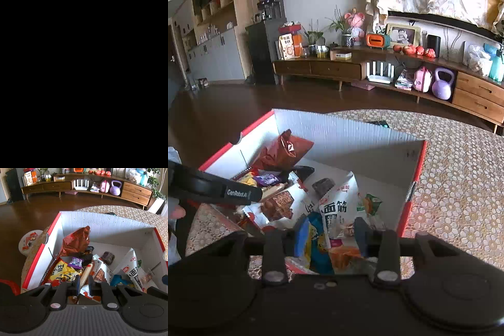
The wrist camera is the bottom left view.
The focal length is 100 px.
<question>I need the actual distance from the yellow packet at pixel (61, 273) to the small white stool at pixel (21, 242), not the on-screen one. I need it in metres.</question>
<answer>0.744m</answer>
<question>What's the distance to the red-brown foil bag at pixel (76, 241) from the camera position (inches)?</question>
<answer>8.7in</answer>
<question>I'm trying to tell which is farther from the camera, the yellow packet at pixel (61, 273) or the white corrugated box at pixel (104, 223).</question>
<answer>The white corrugated box</answer>
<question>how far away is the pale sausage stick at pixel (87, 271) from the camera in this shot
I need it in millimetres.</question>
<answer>198mm</answer>
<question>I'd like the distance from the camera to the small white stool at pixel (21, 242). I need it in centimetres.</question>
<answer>72.0cm</answer>
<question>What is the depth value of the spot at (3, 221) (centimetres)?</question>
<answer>130.8cm</answer>
